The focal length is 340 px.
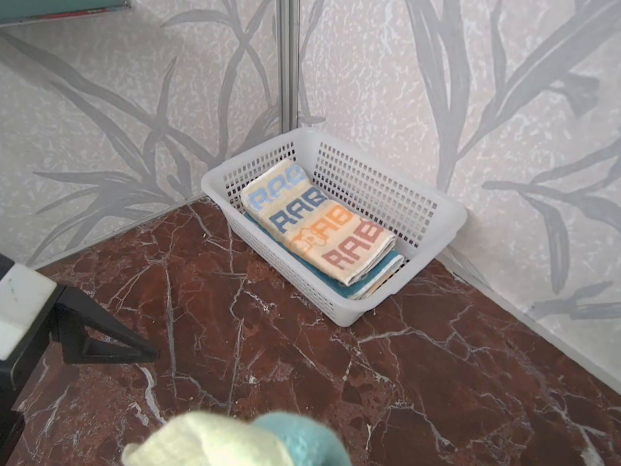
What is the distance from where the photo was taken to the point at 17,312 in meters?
0.140

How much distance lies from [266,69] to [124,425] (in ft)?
2.157

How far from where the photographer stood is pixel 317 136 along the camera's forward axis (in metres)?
0.675

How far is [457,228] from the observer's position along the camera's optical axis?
49.4cm

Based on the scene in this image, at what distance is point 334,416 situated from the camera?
0.405 m

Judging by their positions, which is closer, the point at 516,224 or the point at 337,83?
the point at 516,224

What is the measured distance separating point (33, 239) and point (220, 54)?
47.9cm

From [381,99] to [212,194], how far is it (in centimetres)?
32.9

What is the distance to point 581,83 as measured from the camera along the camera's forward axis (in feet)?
1.340

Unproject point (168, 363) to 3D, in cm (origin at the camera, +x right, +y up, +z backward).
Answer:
(-19.5, -16.6, -44.1)

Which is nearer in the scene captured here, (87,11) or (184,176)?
(87,11)

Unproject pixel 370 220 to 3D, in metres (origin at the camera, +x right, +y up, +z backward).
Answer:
(0.097, 0.018, -0.589)

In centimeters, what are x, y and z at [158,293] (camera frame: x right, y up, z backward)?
(-24.2, -9.1, -52.1)

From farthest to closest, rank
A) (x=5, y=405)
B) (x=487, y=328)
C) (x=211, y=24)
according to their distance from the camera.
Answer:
(x=211, y=24)
(x=487, y=328)
(x=5, y=405)

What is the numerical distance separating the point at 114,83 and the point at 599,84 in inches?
25.96

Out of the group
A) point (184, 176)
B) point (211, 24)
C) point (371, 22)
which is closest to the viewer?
point (371, 22)

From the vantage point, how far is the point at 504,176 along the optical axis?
506mm

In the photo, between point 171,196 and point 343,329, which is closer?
point 343,329

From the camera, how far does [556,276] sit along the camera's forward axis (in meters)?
0.498

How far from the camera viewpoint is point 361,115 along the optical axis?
671 millimetres

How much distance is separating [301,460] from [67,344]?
0.821 ft

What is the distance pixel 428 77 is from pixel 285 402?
47.6 cm

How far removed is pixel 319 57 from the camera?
696 millimetres
